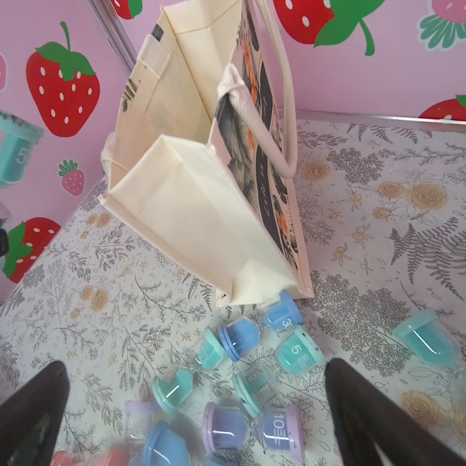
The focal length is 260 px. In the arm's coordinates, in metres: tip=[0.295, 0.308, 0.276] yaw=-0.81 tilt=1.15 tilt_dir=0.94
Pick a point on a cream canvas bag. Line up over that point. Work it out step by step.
Cream canvas bag: pixel (200, 164)
Going straight down, the gripper lands at: (280, 420)
Gap right in the picture ≈ -0.005 m
Gap up in the picture ≈ 0.133 m
Picture right, in the arm's axes = (cos(yaw), sin(yaw)) = (cos(-0.81), sin(-0.81)) = (0.689, -0.724)
Picture up, in the arm's axes = (-sin(yaw), cos(yaw)) = (0.724, 0.689)
Move = gap right × picture right + gap up × picture up = -0.005 × (0.689, -0.724) + 0.133 × (0.724, 0.689) = (0.093, 0.095) m
Target = tip + move = (0.295, 0.308) + (0.093, 0.095) = (0.388, 0.403) m
Length of the move = √(0.093² + 0.095²) = 0.133 m
Lined up before the move (within 0.02 m)? 0.133 ≥ 0.02, so no
